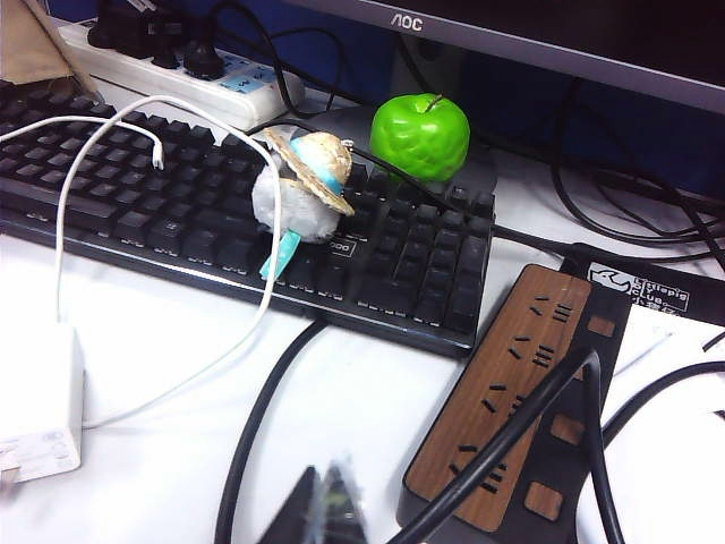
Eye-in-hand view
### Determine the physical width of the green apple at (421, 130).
roughly 77 millimetres

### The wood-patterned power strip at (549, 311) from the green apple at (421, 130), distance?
roughly 165 millimetres

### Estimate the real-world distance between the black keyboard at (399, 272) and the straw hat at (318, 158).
roughly 85 millimetres

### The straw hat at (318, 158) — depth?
roughly 303 millimetres

